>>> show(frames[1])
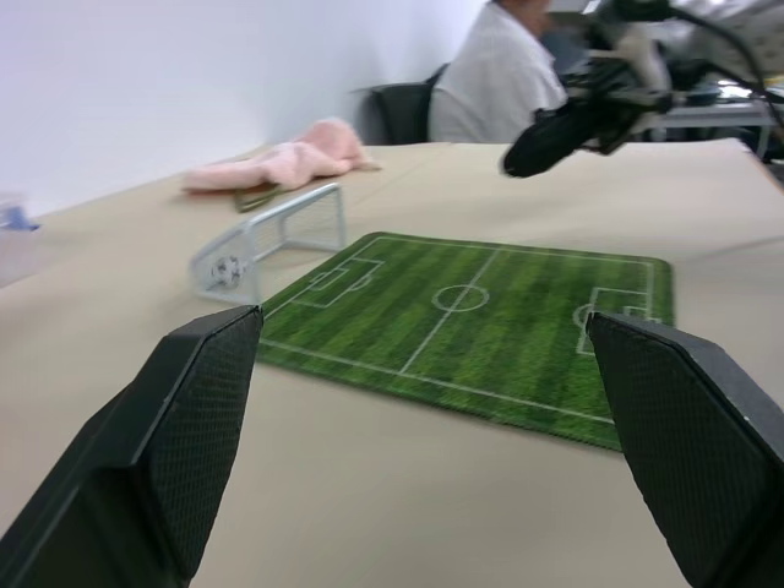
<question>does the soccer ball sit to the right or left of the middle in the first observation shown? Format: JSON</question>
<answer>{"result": "left"}</answer>
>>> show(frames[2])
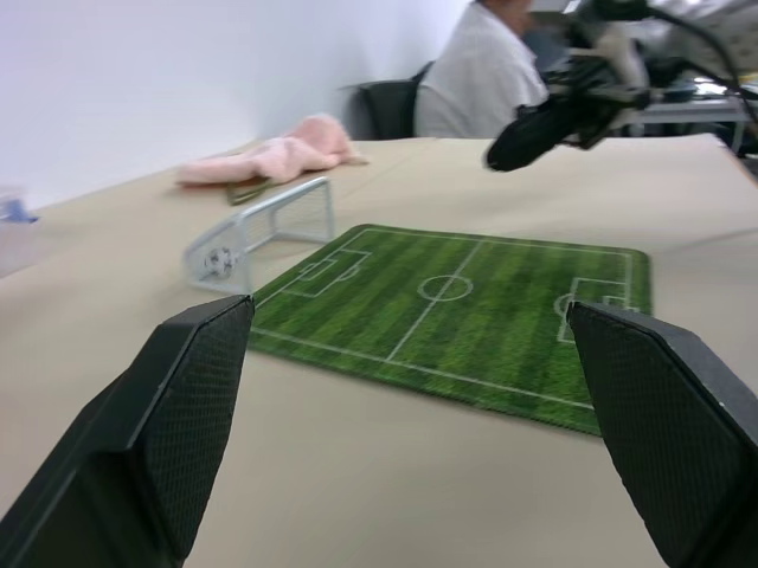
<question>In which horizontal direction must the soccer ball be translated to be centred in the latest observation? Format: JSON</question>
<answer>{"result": "right"}</answer>
